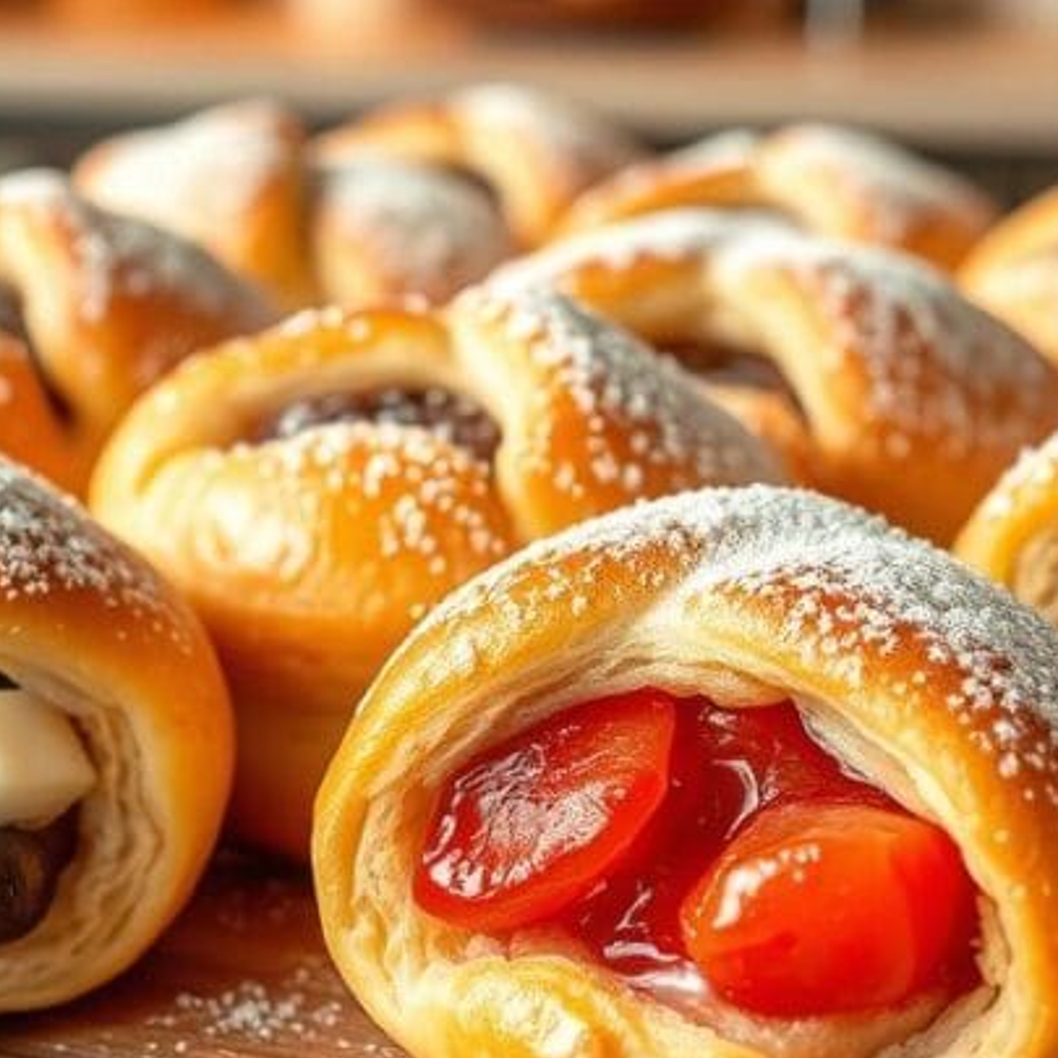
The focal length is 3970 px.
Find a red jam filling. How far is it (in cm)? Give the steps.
Position in the image: (704, 860)
Endpoints: (437, 803), (978, 920)
Size in pixels = sqrt((978 - 437)^2 + (920 - 803)^2) = 554 px
True size: about 5.8 cm
Distance = focal length * true size / size in pixels = 3970 * 5.8 / 554 = 41.6 cm
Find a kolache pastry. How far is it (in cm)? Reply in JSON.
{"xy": [748, 850], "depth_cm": 40.7}
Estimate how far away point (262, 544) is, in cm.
47.6
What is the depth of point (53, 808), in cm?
43.9
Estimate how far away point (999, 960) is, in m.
0.41
